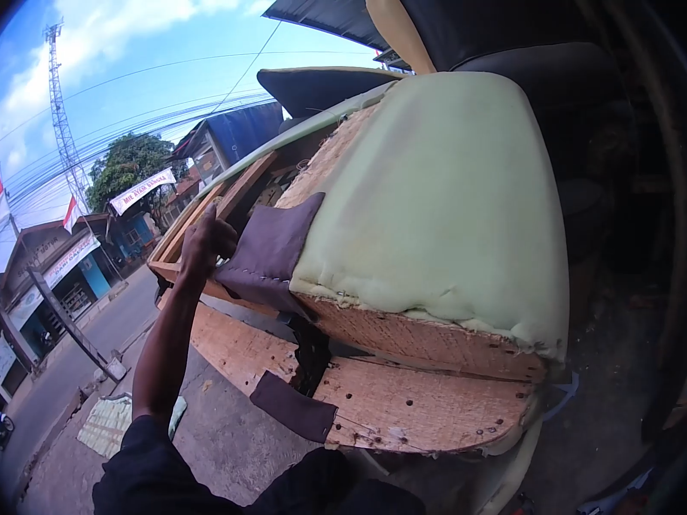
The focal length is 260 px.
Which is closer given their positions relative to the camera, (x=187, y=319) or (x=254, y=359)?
(x=187, y=319)

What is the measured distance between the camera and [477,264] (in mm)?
171

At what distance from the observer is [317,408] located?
11.99 inches

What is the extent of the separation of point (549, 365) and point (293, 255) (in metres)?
0.25

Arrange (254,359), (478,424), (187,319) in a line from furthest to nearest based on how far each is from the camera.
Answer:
(254,359)
(187,319)
(478,424)

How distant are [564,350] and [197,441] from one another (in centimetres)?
136.3

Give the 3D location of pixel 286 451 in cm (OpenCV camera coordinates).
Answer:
(-20.4, 70.8, 75.5)

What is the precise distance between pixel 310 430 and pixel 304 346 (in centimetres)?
11.7

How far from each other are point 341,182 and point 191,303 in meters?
0.29

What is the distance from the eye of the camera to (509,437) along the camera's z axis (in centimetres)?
16.7

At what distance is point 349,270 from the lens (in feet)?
0.70

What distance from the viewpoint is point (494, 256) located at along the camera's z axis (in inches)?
6.61

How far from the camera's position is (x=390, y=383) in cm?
28.2

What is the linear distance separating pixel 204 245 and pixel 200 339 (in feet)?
1.19

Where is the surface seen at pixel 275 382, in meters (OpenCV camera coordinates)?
(-0.107, 0.198, 0.374)

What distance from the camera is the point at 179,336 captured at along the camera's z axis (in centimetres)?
33.7

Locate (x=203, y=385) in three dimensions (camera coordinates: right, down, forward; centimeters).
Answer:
(-79.8, 73.1, 121.6)

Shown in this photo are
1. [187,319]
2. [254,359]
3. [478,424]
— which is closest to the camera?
[478,424]

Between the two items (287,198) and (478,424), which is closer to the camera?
(478,424)

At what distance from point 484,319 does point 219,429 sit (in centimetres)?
125.4

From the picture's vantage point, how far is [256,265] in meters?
0.30

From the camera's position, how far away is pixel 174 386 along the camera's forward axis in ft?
1.01
